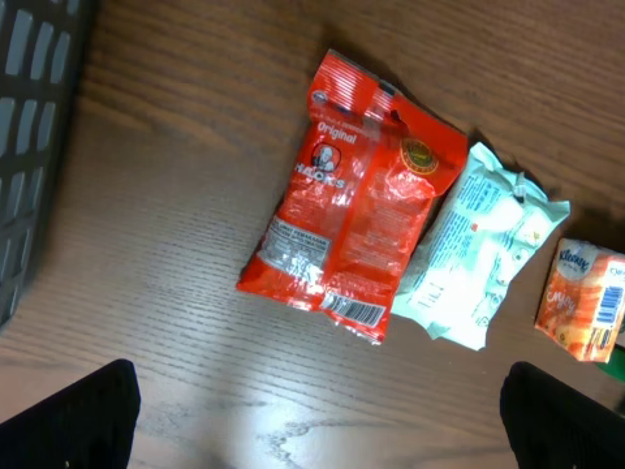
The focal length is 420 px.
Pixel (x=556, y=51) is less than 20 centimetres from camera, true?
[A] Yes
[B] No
[B]
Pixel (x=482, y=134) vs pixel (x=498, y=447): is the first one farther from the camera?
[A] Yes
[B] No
[B]
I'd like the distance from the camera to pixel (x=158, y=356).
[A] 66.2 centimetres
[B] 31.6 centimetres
[B]
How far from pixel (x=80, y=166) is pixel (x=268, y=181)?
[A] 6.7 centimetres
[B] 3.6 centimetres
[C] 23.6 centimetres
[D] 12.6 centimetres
[D]
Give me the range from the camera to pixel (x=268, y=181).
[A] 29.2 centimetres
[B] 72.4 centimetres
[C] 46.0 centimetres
[A]
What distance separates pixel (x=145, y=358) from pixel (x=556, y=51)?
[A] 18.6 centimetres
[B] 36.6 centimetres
[B]
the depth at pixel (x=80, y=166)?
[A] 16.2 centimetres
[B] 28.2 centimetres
[B]
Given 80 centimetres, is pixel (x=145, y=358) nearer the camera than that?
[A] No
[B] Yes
[B]
